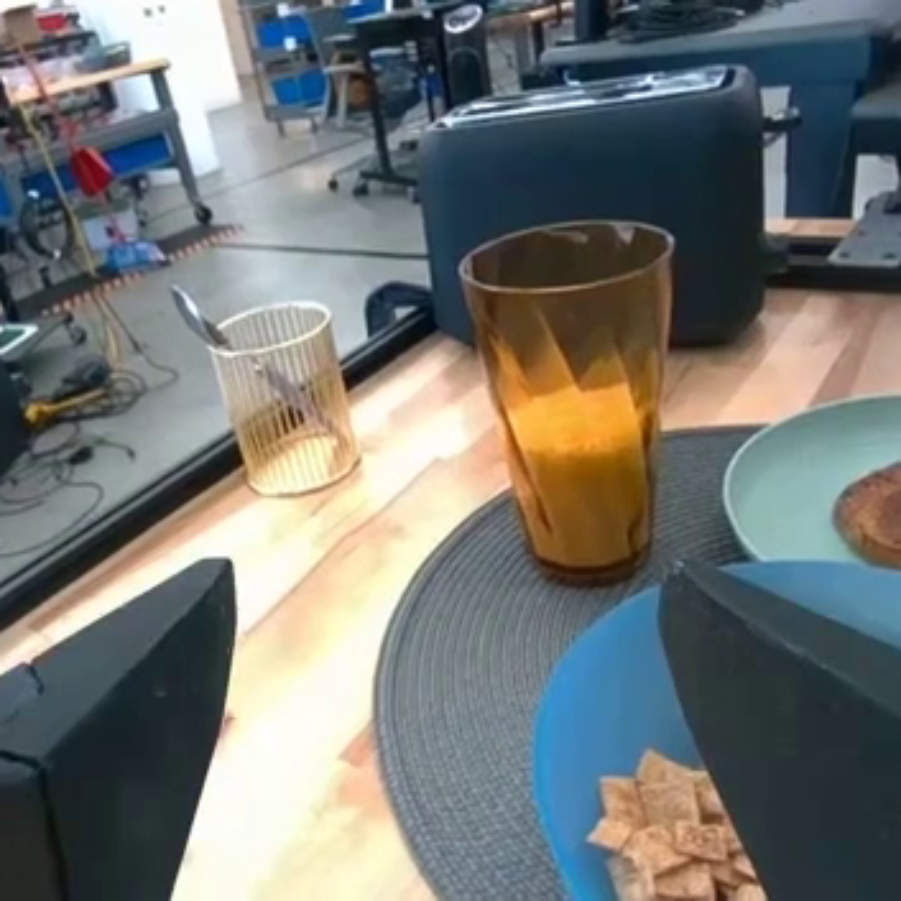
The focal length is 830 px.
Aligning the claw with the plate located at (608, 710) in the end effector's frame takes 2.7 inches to the right and 4.9 inches down.
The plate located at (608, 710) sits 7.8 inches from the gripper's fingertips.
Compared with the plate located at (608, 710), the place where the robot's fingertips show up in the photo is higher.
